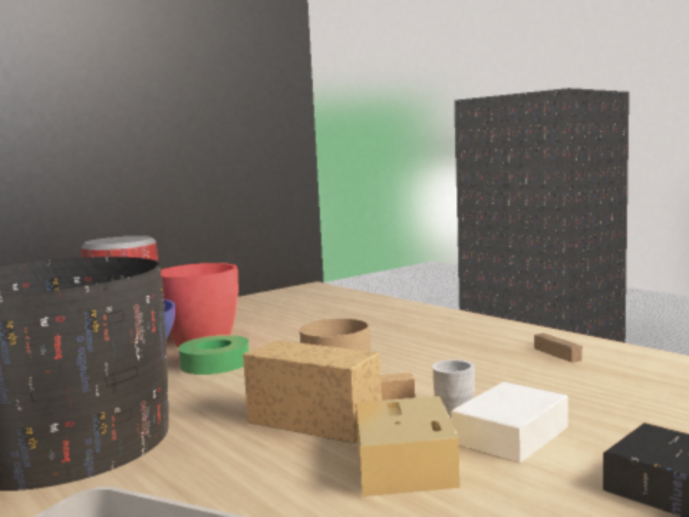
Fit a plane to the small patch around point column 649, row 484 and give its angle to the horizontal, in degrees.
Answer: 90°
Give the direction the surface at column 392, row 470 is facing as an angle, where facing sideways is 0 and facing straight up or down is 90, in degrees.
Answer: 0°
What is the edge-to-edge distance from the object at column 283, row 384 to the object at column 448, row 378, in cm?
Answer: 4 cm
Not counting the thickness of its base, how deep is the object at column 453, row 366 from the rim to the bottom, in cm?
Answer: 3 cm
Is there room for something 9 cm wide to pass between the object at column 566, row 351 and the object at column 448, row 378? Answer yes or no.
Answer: Yes
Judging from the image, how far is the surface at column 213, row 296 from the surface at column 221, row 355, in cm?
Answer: 9 cm
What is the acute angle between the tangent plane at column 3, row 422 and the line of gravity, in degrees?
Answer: 3°
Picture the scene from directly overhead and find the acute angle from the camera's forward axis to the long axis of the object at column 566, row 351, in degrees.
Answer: 23°
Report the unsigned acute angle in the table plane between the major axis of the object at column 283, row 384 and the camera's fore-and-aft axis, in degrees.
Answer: 57°
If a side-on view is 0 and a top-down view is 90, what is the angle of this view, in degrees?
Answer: 9°
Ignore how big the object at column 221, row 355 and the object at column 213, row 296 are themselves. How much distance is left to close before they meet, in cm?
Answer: 2 cm
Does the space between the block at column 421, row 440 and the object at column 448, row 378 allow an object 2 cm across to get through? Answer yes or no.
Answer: Yes
